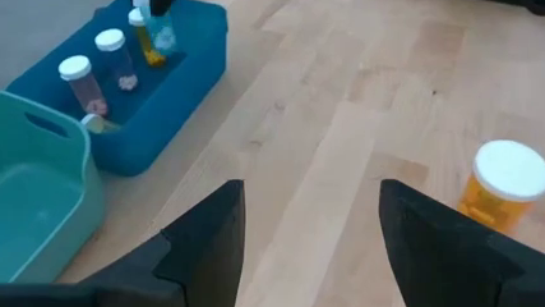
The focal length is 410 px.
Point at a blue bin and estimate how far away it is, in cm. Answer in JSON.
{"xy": [152, 110], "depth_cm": 33.5}
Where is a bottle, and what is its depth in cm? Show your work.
Position in the image: (110, 41)
Edge pixels: (105, 30), (134, 89)
Size in the image = √((134 - 105)² + (89 - 30)²) = 66 px
Real size ≈ 6.5 cm
Distance from the camera = focal length · real size / size in the image = 410 · 6.5 / 66 = 40.4 cm
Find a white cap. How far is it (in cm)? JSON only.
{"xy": [512, 173], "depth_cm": 26.1}
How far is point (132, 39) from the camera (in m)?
0.45
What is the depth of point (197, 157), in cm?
36.7
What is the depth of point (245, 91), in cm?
42.2
